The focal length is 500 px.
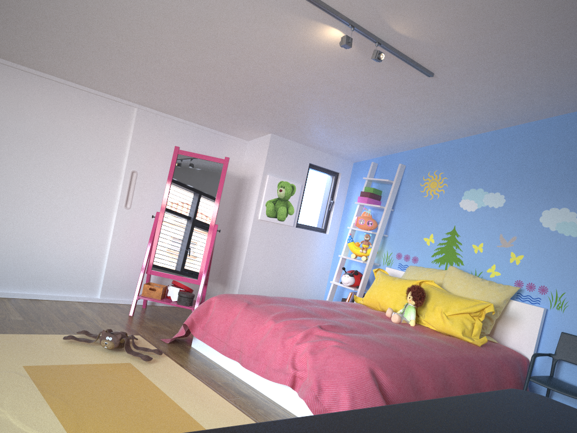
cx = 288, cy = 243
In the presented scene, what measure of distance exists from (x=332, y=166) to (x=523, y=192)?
6.54ft

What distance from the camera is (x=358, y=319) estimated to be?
3.64 m

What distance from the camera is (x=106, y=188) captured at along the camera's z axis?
429 cm

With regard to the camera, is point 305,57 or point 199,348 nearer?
point 305,57

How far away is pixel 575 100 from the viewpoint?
12.2 feet

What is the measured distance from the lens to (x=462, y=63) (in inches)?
129

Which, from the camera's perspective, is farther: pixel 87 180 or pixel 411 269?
pixel 411 269

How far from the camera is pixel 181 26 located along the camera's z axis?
120 inches

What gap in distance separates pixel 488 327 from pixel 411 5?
8.14 ft

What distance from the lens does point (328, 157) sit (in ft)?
17.6

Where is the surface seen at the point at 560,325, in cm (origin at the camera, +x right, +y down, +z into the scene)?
(207, 62, 380)

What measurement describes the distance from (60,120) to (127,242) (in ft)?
3.78

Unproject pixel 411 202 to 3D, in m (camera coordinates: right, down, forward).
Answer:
(1.22, -0.41, 4.96)

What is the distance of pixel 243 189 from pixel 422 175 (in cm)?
178

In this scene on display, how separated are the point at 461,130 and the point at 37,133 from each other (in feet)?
11.6

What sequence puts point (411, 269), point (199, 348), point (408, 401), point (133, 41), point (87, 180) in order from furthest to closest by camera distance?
1. point (411, 269)
2. point (87, 180)
3. point (199, 348)
4. point (133, 41)
5. point (408, 401)

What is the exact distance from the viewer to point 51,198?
4.02 metres

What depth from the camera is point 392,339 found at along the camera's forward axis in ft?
10.2

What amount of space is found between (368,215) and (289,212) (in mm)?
807

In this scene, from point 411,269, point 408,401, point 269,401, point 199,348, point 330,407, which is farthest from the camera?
point 411,269

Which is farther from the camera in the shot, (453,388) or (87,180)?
(87,180)

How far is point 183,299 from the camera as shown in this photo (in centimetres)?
421

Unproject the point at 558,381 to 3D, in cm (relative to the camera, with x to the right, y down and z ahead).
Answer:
(193, 98, 357)
